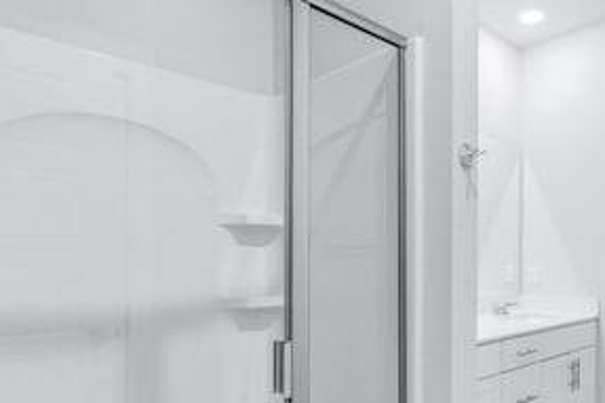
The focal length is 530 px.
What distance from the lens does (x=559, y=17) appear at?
9.37 feet

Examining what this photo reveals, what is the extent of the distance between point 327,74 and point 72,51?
0.78 meters

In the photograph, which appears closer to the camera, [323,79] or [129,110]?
[323,79]

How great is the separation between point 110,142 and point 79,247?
12.8 inches

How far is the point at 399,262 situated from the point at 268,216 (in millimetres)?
426

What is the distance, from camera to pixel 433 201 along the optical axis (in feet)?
4.55

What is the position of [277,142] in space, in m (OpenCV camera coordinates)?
(-0.05, -0.13, 1.38)

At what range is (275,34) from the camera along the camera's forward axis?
1.38 m

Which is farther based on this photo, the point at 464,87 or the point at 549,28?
the point at 549,28

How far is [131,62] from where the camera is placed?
5.96 feet

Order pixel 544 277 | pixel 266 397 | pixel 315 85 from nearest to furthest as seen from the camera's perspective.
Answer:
pixel 315 85 → pixel 266 397 → pixel 544 277

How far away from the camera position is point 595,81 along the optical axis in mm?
2804

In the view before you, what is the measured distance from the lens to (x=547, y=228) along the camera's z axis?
2.94 m

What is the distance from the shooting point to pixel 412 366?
4.46ft

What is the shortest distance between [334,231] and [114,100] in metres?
0.82

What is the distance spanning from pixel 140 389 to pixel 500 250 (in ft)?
6.88

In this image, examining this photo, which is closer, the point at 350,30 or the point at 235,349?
the point at 350,30

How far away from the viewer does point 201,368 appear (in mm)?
1816

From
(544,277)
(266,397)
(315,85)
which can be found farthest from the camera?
(544,277)

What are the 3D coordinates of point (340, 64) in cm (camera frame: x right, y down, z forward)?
(11, -34, 142)

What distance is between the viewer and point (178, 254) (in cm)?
182

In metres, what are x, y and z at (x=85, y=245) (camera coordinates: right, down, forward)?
(-0.60, 0.15, 1.70)

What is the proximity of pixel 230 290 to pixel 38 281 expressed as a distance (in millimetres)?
527
